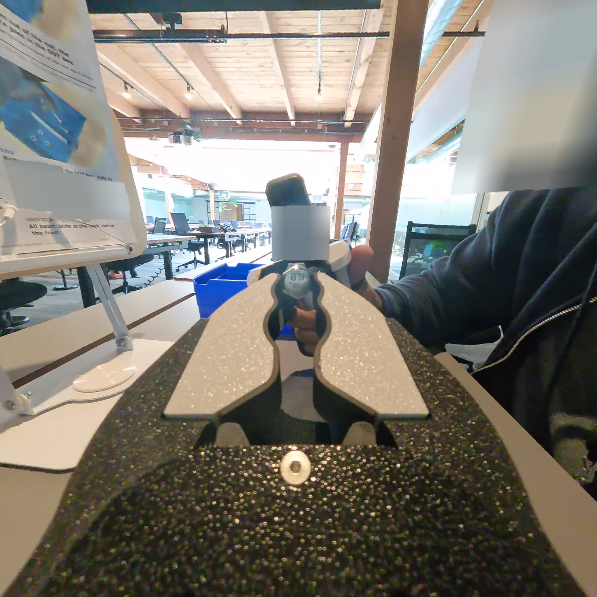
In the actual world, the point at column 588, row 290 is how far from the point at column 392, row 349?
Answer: 30.6 centimeters
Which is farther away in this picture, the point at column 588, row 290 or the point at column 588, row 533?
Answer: the point at column 588, row 290
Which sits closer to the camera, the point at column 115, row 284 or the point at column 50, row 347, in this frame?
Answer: the point at column 50, row 347
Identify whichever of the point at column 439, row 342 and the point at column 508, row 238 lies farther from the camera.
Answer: the point at column 439, row 342
